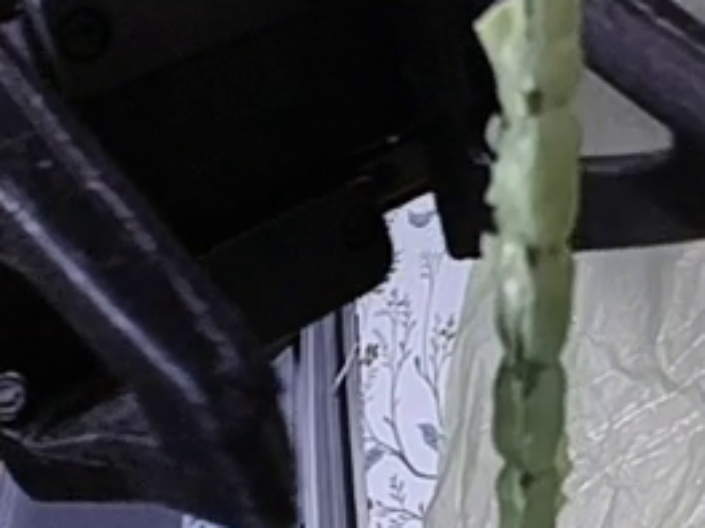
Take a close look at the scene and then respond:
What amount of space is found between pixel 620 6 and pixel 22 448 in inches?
3.78

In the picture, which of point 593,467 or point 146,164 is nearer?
point 146,164

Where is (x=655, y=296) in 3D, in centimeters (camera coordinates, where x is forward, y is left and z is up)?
(31.3, -10.7, -1.1)

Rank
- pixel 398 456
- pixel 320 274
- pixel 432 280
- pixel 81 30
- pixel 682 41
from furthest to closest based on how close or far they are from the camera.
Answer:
pixel 432 280 > pixel 398 456 > pixel 320 274 > pixel 81 30 > pixel 682 41

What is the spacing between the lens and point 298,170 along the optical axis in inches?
5.68

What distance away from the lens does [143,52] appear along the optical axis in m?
0.125

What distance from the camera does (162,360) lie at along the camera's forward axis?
0.235 ft

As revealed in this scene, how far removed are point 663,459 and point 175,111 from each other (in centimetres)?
22.3

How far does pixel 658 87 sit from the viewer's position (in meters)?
0.091

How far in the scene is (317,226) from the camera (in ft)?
0.477

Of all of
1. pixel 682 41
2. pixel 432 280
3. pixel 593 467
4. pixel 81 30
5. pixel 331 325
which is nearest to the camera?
pixel 682 41

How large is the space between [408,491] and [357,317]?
0.142 m

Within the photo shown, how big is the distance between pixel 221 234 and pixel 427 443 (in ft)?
0.997

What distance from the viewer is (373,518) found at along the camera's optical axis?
0.425 metres

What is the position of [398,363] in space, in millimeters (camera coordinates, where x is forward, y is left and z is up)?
(479, -24, -52)

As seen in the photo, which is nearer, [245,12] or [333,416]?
[245,12]

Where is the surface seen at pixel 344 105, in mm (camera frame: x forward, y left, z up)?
(145, 2, 25)

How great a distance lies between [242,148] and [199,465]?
0.068 meters

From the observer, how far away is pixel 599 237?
0.112 m

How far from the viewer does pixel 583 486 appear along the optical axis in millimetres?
313

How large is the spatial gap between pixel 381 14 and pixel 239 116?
0.091 feet

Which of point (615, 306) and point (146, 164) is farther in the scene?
point (615, 306)

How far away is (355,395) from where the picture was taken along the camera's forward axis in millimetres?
496
